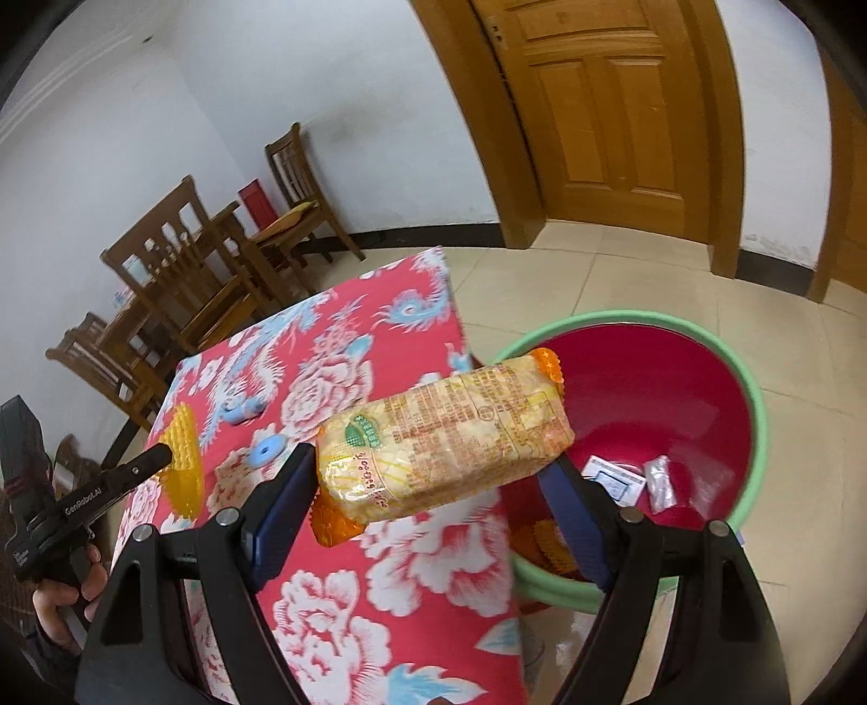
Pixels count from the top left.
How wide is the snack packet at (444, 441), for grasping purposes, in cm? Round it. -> Around 4 cm across.
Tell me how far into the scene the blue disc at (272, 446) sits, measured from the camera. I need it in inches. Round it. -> It's roughly 11 in from the lens.
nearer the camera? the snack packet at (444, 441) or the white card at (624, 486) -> The snack packet sits closer.
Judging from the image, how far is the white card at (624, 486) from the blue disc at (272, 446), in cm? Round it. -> My estimate is 42 cm.
